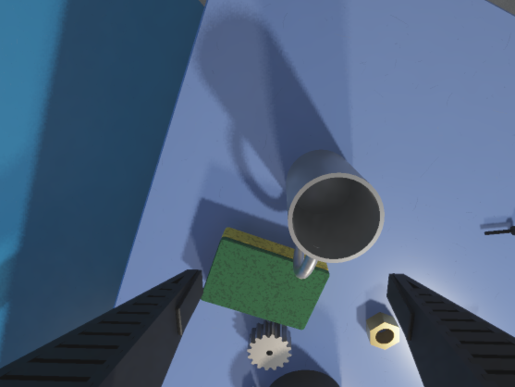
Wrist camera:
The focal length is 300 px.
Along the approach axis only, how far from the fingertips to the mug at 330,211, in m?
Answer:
0.166 metres in the pointing direction.
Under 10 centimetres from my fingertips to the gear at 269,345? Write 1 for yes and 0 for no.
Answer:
0
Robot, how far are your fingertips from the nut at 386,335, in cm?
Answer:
The nut at 386,335 is 26.6 centimetres away.
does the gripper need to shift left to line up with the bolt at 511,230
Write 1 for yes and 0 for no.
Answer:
0
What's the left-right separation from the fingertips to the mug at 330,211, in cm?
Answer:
That's 3.4 centimetres to the right.
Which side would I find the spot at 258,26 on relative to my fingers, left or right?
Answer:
Left, I think.
